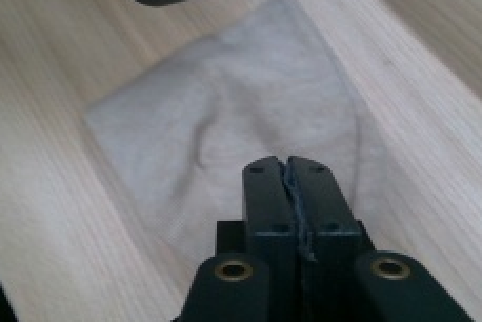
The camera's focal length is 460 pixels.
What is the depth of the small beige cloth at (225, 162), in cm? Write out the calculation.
Actual size ≈ 8.9 cm
Endpoints: (140, 212), (353, 89)
Size in the image = √((353 − 140)² + (212 − 89)²) = 246 px
Depth = focal length × actual size ÷ size in the image = 460 × 8.9 ÷ 246 = 16.6 cm
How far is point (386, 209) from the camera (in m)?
0.154
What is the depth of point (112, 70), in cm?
17.9
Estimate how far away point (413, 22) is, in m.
0.176
